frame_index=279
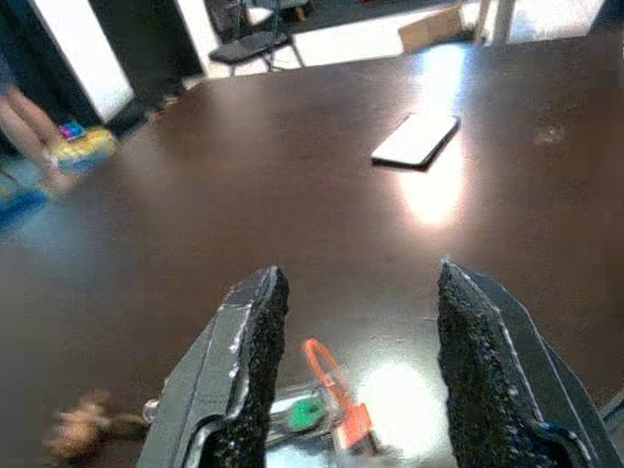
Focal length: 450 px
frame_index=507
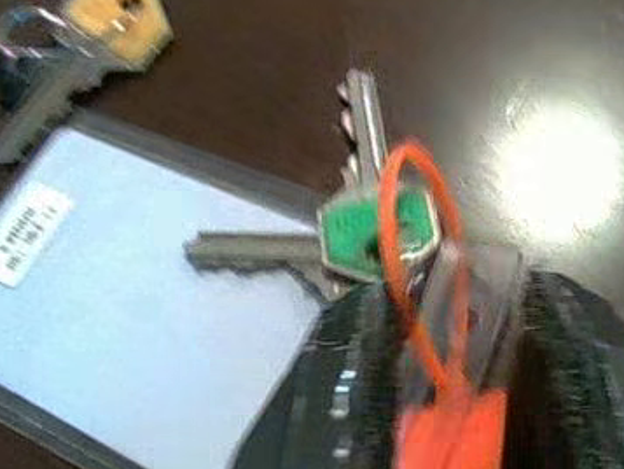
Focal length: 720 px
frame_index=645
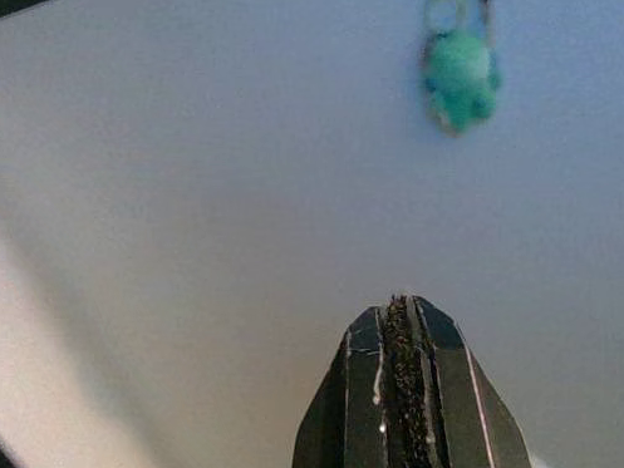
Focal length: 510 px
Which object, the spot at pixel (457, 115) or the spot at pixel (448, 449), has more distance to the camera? spot at pixel (457, 115)
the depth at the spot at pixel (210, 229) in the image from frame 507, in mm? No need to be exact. 140
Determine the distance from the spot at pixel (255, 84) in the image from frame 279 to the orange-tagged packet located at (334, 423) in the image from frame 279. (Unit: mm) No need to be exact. 692
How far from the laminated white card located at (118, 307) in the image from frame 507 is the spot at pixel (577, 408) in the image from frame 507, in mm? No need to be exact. 90
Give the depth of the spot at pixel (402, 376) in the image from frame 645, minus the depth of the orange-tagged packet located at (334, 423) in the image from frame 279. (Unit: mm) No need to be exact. -141
